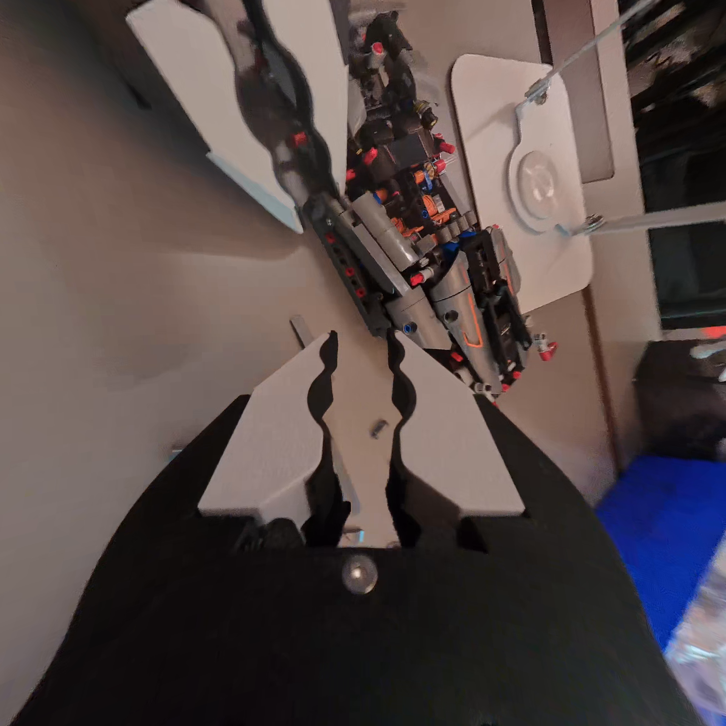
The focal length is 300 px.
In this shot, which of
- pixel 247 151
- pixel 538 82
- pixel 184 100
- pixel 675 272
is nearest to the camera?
pixel 184 100

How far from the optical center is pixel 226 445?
76 millimetres

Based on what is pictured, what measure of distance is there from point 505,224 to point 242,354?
260 mm

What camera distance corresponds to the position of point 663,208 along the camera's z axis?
84.7 centimetres

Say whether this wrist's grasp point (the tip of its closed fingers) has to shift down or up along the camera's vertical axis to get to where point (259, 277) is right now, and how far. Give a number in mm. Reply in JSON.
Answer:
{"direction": "up", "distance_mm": 38}

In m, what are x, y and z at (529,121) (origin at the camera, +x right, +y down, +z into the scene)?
(0.160, -0.231, 0.292)

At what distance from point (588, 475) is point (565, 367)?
0.450 feet

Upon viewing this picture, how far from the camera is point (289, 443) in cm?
7.7

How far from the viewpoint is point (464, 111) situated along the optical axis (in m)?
0.258

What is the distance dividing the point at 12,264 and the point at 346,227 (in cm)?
15.9

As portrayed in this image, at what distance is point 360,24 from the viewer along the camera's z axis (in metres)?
0.184

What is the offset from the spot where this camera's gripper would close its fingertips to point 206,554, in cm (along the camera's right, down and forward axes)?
(-2.9, 4.9, -9.7)

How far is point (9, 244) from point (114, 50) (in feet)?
0.335

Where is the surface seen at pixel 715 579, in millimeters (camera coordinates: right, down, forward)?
(310, 189, 267)

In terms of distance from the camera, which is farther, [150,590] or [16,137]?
[16,137]

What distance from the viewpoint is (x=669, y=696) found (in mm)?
41

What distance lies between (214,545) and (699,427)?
53.4cm

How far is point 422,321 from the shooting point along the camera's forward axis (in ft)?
0.621

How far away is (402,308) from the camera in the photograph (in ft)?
0.615

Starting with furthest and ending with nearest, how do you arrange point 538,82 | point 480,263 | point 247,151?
point 538,82
point 480,263
point 247,151

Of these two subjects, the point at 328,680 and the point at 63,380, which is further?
the point at 63,380

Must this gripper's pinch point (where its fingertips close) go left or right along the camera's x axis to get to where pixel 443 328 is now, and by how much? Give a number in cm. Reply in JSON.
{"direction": "right", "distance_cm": 5.1}

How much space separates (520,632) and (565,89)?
0.465 m

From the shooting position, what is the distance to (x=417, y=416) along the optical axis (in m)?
0.086

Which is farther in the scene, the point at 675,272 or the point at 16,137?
the point at 675,272

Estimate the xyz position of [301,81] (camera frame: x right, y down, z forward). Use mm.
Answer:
(-26, -122, 132)

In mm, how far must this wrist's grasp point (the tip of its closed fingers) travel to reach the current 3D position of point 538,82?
288
